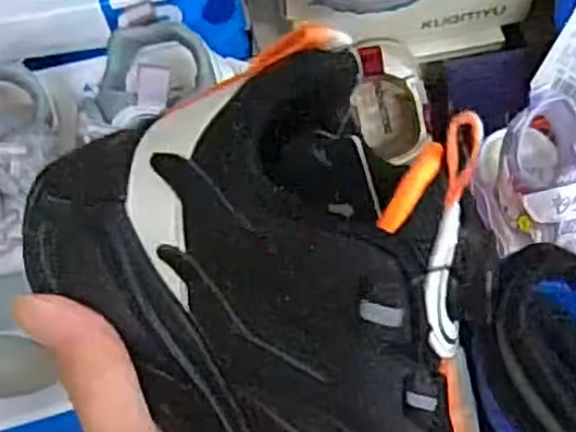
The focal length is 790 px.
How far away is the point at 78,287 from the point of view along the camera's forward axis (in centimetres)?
24.6

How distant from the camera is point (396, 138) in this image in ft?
2.05

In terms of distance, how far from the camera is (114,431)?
225 mm

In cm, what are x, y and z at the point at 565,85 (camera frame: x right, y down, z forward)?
(20.5, -9.7, 56.0)

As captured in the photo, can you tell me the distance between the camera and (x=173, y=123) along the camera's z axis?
0.24 meters

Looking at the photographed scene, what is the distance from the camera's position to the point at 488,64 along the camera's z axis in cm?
59.6

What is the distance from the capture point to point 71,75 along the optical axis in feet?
1.85

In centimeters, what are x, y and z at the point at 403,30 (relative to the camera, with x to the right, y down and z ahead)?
(9.4, -14.8, 62.3)

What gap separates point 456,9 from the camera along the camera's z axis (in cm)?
62.1

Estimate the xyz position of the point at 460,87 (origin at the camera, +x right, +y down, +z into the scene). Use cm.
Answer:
(13.4, -10.0, 59.7)

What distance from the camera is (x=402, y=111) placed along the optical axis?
0.62 meters

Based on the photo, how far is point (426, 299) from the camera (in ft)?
0.66
